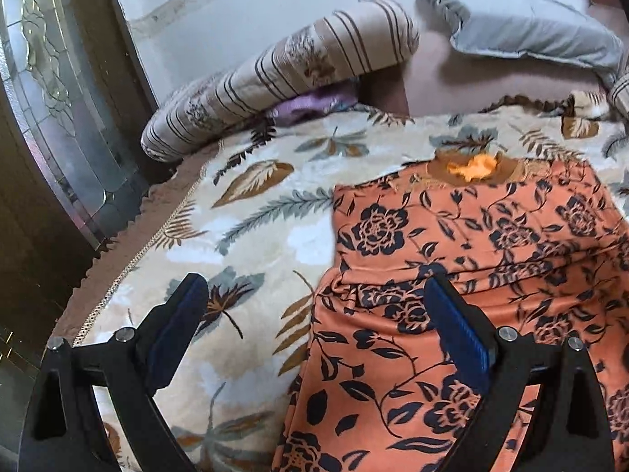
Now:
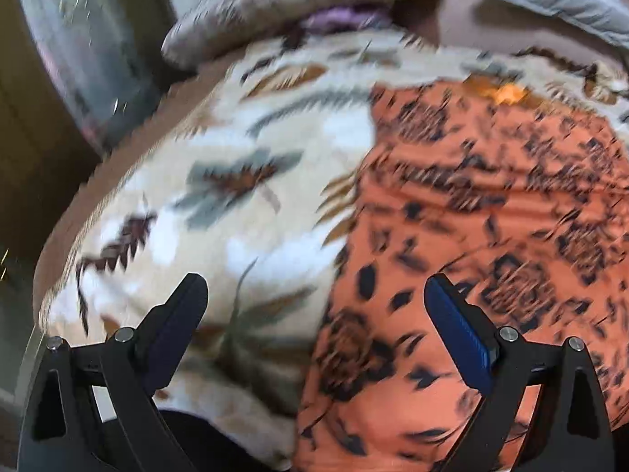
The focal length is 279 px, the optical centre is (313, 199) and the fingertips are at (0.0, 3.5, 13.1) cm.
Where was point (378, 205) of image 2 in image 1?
[331, 332]
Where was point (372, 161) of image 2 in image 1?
[326, 285]
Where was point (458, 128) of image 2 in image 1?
[418, 231]
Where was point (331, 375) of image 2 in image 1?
out of view
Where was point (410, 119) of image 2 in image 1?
[368, 227]
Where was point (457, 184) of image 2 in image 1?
[412, 301]
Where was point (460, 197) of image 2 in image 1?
[413, 316]
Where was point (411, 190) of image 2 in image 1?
[363, 315]
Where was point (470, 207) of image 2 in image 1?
[423, 327]
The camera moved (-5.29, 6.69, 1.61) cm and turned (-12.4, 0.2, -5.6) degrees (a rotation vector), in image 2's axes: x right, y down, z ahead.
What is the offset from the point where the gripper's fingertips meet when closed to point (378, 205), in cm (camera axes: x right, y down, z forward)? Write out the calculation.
In image 1: (331, 332)
Lens distortion: too large to triangulate
Depth ≈ 24.9 cm
Right of the camera = (x - centre x) * depth / focal length = (378 - 313) * 24.9 / 279 = 5.8 cm
Down from the camera = (y - centre y) * depth / focal length = (205 - 199) * 24.9 / 279 = 0.5 cm
Offset = (right, down, depth) - fingertips = (5.8, 0.5, 24.9) - (0.0, 3.5, 13.1) = (5.8, -3.0, 11.8) cm
Between the fingers? no
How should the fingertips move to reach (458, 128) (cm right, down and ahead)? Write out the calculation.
In image 1: (418, 231)
Lens distortion: too large to triangulate
Depth ≈ 29.4 cm
Right of the camera ≈ 17.3 cm
Down from the camera ≈ -8.5 cm
Offset = (right, down, depth) - fingertips = (17.3, -8.5, 29.4) - (0.0, 3.5, 13.1) = (17.3, -12.0, 16.3) cm
Between the fingers? no
